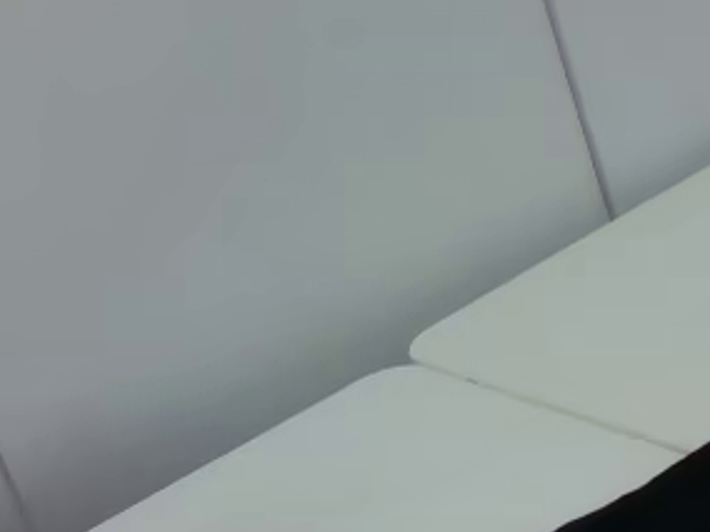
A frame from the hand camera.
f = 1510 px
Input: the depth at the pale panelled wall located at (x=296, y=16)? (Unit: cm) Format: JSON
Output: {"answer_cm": 83.0}
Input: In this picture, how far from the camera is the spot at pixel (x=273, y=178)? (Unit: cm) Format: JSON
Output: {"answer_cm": 84.4}
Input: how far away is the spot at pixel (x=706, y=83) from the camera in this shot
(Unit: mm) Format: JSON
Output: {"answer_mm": 957}
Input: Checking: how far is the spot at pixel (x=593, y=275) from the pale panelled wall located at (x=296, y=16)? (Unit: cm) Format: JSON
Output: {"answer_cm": 22.1}
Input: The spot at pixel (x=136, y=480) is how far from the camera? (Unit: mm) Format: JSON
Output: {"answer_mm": 847}
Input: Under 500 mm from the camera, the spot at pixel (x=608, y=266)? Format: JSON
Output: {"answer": false}
